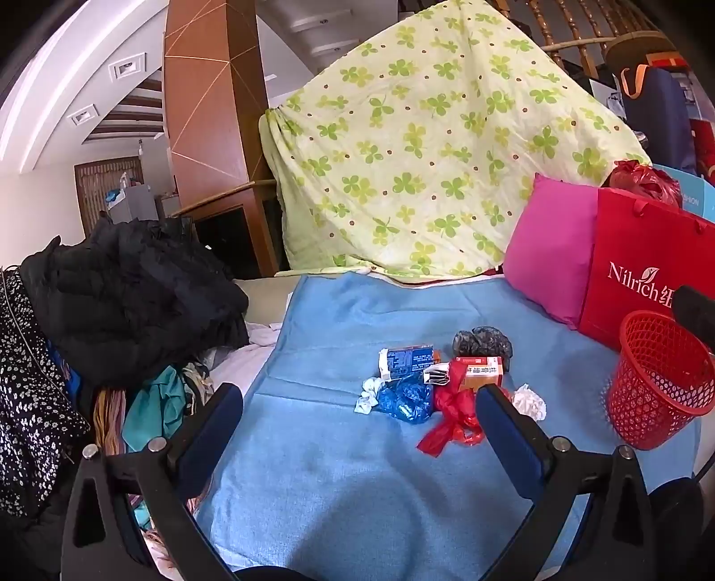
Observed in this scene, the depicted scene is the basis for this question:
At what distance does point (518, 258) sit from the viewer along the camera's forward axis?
2.229ft

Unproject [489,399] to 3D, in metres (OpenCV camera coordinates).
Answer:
(0.052, 0.036, 0.094)

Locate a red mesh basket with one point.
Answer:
(662, 380)

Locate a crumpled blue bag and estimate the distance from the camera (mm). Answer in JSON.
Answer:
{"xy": [405, 398], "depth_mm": 394}

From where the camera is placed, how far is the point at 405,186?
1017 mm

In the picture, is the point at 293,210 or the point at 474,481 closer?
the point at 474,481

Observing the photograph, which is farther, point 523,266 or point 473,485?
point 523,266

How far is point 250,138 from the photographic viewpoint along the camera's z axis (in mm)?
911

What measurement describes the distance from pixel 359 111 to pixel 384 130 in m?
0.138

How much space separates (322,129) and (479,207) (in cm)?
72.1

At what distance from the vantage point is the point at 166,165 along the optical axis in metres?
3.323

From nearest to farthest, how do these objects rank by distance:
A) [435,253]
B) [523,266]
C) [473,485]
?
[473,485] → [523,266] → [435,253]

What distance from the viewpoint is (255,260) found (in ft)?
3.497

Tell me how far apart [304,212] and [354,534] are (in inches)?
44.17

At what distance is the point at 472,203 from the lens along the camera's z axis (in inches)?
38.59

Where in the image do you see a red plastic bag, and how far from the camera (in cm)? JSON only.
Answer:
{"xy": [454, 411], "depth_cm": 35.6}

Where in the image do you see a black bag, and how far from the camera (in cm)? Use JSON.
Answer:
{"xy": [483, 342], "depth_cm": 46.9}

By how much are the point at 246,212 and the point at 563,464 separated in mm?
1122

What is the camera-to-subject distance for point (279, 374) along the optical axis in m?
0.583

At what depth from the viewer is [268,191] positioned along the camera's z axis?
3.428 feet

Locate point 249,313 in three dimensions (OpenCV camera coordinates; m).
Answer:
(-0.347, 0.019, 0.840)

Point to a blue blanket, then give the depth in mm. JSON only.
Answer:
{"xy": [340, 456], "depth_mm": 370}

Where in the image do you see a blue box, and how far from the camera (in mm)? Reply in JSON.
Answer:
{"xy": [409, 360], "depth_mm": 457}
